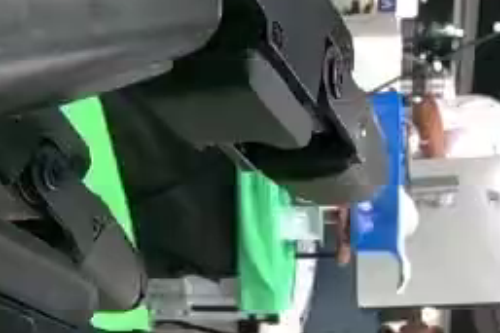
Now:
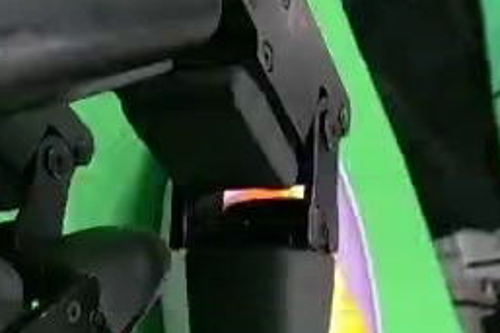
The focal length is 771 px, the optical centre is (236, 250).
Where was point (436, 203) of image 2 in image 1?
[167, 245]
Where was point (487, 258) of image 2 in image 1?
[209, 303]
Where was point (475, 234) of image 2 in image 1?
[201, 280]
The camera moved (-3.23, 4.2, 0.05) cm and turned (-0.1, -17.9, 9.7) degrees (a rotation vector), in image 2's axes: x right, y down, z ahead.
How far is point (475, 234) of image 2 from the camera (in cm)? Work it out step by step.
Same point in image 1: (201, 280)
Lens distortion: small
Without the rotation = (201, 280) rotated by (0.1, 17.9, -9.7) degrees = (452, 264)
Parallax in y = 264 - 234 = 30 px
Pixels from centre = 264 - 250 = 14 px
Depth = (focal length * move down - pixels from centre * move ahead) / parallax = (771 * 4.2 - 14 * 0.05) / 30 = (3238.2 - 0.7) / 30 = 3237.5 / 30 = 107.9 cm
